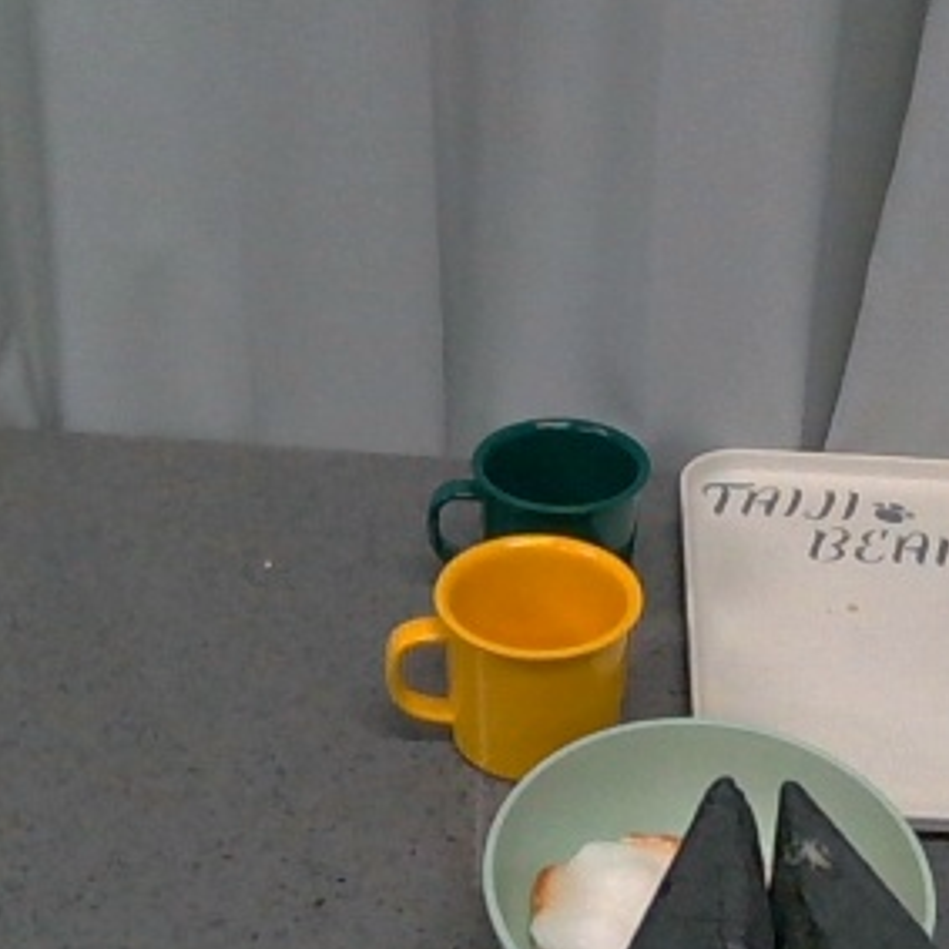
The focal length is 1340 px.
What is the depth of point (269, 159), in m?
0.638
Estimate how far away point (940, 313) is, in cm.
66.7
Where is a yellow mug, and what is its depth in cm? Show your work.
Location: (538, 611)
Edges: (455, 739), (605, 550)
Apparent span = √((605 - 455)² + (739 - 550)²) = 241 px
Real span ≈ 9.3 cm
Distance from the camera = focal length · real span / apparent span = 1340 · 9.3 / 241 = 51.7 cm
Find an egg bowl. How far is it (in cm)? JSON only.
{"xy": [622, 779], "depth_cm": 45.4}
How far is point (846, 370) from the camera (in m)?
0.691
